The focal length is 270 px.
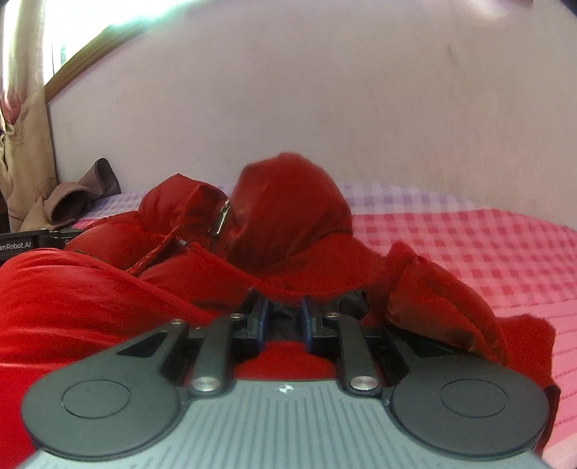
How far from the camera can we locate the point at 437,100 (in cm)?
25.3

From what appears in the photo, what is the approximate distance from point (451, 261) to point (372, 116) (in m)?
0.19

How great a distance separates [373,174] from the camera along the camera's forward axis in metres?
0.33

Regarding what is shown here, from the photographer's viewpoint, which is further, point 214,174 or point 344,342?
point 214,174

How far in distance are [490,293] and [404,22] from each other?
11.85 inches

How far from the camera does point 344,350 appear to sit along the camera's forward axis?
2.79 inches

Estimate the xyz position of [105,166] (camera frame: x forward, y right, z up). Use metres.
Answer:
(0.510, -0.406, 0.164)

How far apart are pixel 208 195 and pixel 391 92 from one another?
0.24 m

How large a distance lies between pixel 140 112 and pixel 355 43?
0.39m

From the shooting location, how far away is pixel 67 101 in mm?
484

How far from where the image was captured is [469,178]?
0.28m

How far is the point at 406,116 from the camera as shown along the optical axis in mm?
280

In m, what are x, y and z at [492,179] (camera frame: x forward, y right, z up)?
(0.267, 0.269, 0.076)

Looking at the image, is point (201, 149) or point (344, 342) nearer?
point (344, 342)

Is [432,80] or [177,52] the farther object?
[177,52]

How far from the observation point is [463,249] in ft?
0.75

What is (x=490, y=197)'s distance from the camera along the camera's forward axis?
0.28 meters

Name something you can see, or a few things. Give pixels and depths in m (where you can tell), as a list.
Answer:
- brown garment [79, 194]: 0.513 m
- curtain [21, 144]
- metal zipper [220, 220]
